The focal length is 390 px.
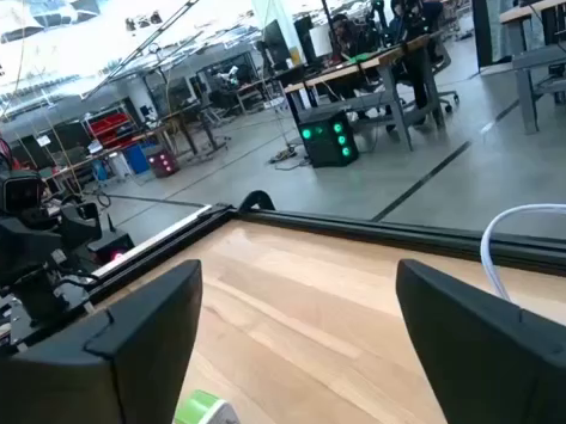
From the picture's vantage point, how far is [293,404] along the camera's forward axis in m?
0.313

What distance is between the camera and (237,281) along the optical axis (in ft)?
1.774

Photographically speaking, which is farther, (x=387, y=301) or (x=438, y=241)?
(x=438, y=241)

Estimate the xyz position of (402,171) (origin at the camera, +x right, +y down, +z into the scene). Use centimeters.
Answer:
(94.5, -32.4, 311.8)

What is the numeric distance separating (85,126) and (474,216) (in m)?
4.680

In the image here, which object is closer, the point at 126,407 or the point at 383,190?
the point at 126,407

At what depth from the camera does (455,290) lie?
0.085m

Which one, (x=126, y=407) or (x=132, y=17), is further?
(x=132, y=17)

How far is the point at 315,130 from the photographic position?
384.8 centimetres

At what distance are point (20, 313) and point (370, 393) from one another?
0.635 m

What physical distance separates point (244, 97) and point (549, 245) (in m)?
5.724

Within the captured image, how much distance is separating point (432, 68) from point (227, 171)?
2719 mm

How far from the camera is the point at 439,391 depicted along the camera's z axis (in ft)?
0.289

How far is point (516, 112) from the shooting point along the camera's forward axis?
11.036 feet

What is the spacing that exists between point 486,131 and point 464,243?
3261 millimetres

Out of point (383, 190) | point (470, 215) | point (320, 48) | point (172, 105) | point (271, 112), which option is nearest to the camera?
point (470, 215)

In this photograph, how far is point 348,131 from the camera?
3749mm

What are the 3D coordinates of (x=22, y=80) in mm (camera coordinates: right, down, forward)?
(-3118, -1573, 4485)

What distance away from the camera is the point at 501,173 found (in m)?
2.497

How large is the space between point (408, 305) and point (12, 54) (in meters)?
5.634

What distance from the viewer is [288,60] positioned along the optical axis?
402.7cm

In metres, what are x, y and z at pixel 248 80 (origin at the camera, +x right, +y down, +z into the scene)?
(-0.502, -1.882, 5.527)

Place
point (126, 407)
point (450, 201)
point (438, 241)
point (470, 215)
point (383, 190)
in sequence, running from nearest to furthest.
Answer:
point (126, 407) < point (438, 241) < point (470, 215) < point (450, 201) < point (383, 190)
